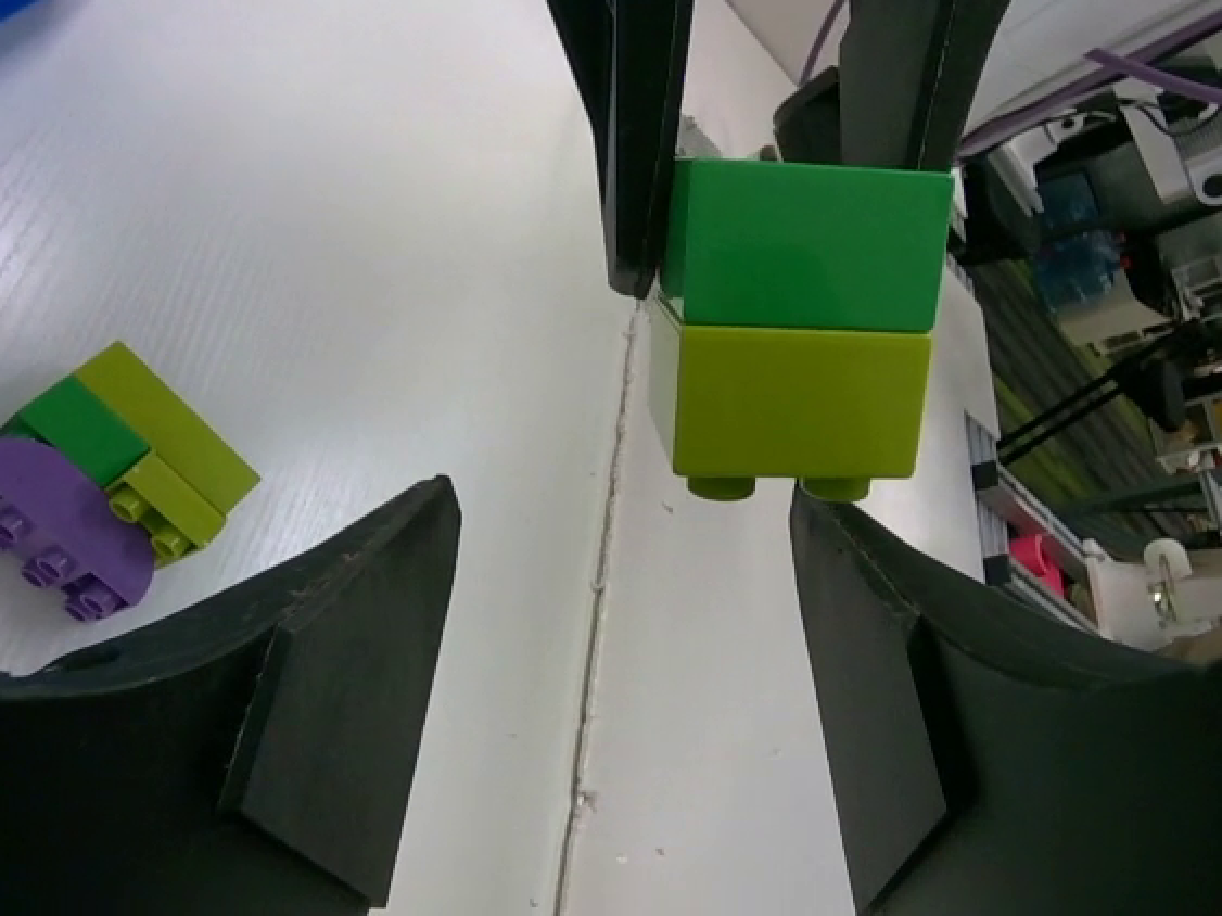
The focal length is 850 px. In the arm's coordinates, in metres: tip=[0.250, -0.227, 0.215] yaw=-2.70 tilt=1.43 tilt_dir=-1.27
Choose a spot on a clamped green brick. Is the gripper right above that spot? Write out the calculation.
Clamped green brick: pixel (778, 244)
Going straight down, the gripper lands at: (180, 672)
Gap right in the image ≈ -0.028 m, after correcting for the viewing angle (in raw pixels, the point is right of the landing spot)
Gap up in the image ≈ 0.009 m
Image right, in the arm's axes = (cos(yaw), sin(yaw)) = (cos(-2.70), sin(-2.70)) = (-0.904, -0.427)
Image up, in the arm's axes = (-sin(yaw), cos(yaw)) = (0.427, -0.904)
Move = gap right * image right + gap up * image up = -0.028 * (-0.904, -0.427) + 0.009 * (0.427, -0.904) = (0.029, 0.004) m
Target = tip + move = (0.250, -0.227) + (0.029, 0.004) = (0.279, -0.223) m
Distance to move = sqrt(0.029^2 + 0.004^2) = 0.029 m
Lined up (within 0.02 m)? 0.029 >= 0.02, so no
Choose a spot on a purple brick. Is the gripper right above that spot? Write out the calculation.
Purple brick: pixel (40, 513)
Going straight down, the gripper lands at: (180, 672)
Gap right in the image ≈ -0.057 m
Gap up in the image ≈ 0.031 m
Image right, in the arm's axes = (cos(yaw), sin(yaw)) = (cos(-2.70), sin(-2.70)) = (-0.904, -0.427)
Image up, in the arm's axes = (-sin(yaw), cos(yaw)) = (0.427, -0.904)
Move = gap right * image right + gap up * image up = -0.057 * (-0.904, -0.427) + 0.031 * (0.427, -0.904) = (0.065, -0.004) m
Target = tip + move = (0.250, -0.227) + (0.065, -0.004) = (0.315, -0.231) m
Distance to move = sqrt(0.065^2 + (-0.004)^2) = 0.065 m
Lined up (within 0.02 m)? 0.065 >= 0.02, so no
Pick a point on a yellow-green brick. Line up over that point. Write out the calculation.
Yellow-green brick: pixel (118, 378)
Going straight down, the gripper lands at: (180, 672)
Gap right in the image ≈ -0.050 m
Gap up in the image ≈ 0.079 m
Image right, in the arm's axes = (cos(yaw), sin(yaw)) = (cos(-2.70), sin(-2.70)) = (-0.904, -0.427)
Image up, in the arm's axes = (-sin(yaw), cos(yaw)) = (0.427, -0.904)
Move = gap right * image right + gap up * image up = -0.050 * (-0.904, -0.427) + 0.079 * (0.427, -0.904) = (0.079, -0.050) m
Target = tip + move = (0.250, -0.227) + (0.079, -0.050) = (0.329, -0.277) m
Distance to move = sqrt(0.079^2 + (-0.050)^2) = 0.093 m
Lined up already (within 0.02 m)? 0.093 >= 0.02, so no
